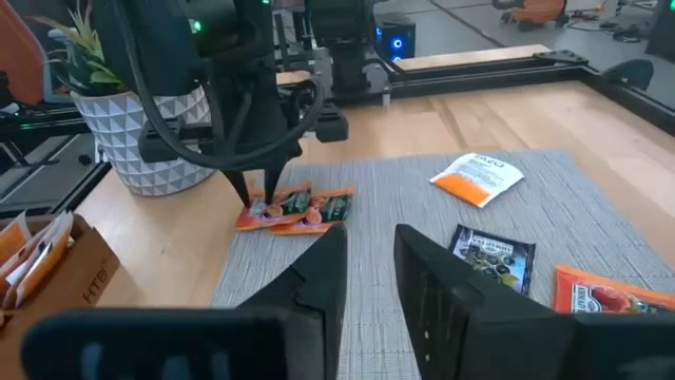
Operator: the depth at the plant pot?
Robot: 355 millimeters.
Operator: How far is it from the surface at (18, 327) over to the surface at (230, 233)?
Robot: 164 millimeters.
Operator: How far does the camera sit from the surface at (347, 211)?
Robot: 347 millimeters.
